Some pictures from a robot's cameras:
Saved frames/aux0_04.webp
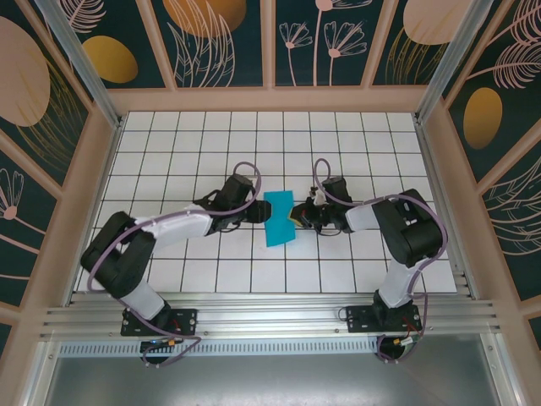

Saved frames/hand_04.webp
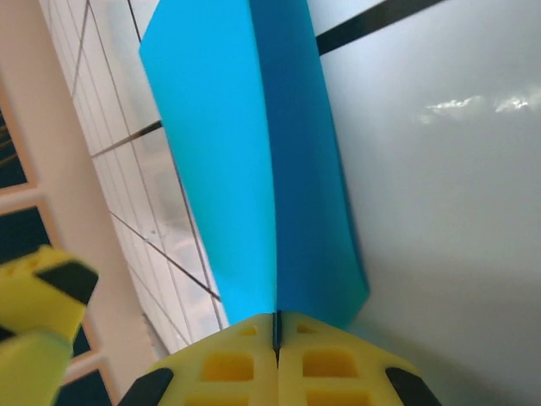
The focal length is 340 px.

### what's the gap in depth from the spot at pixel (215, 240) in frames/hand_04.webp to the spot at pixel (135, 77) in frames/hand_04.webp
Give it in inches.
2.1 in

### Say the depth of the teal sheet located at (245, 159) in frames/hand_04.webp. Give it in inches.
3.8 in

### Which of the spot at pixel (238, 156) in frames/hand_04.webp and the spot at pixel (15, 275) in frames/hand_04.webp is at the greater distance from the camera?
the spot at pixel (15, 275) in frames/hand_04.webp

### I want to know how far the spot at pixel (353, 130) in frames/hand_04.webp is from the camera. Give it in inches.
2.8 in

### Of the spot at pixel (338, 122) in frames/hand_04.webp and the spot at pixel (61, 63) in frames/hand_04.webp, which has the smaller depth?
the spot at pixel (338, 122) in frames/hand_04.webp

